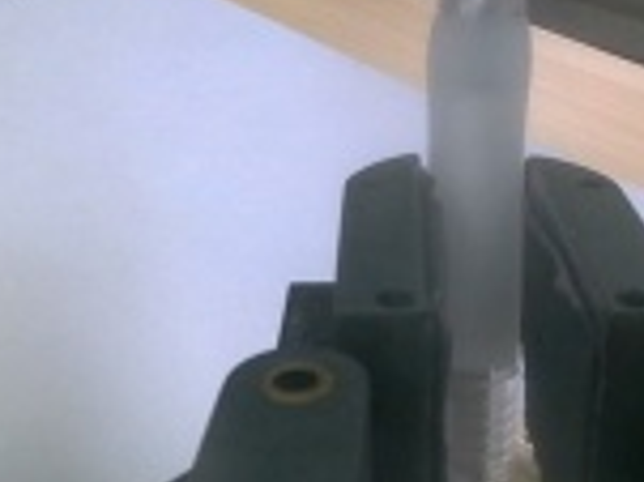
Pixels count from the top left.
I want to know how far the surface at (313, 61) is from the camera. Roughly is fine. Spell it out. Sixteen inches
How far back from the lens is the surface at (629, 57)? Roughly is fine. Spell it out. Sixty-two inches
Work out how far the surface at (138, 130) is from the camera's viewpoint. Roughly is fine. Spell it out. Fifteen inches
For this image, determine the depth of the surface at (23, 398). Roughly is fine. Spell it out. Eleven inches
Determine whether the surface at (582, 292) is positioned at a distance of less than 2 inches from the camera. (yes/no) No
